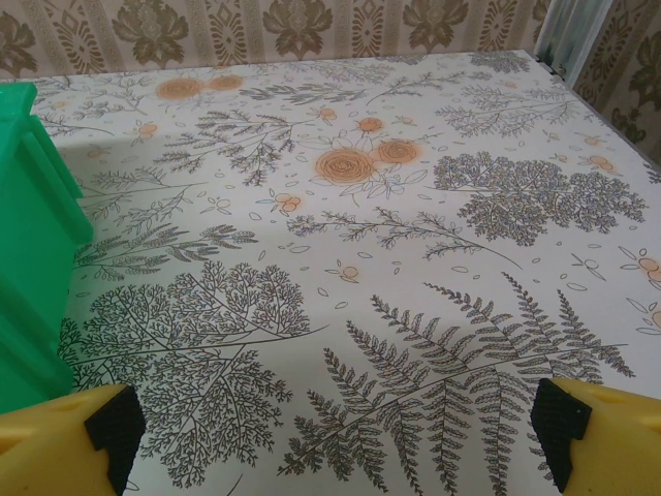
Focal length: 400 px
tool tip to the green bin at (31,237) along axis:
85 millimetres
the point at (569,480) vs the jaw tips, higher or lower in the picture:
lower
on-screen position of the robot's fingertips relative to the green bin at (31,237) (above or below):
below
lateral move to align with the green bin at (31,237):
127 millimetres to the left
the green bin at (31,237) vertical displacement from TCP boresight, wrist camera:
5 millimetres up
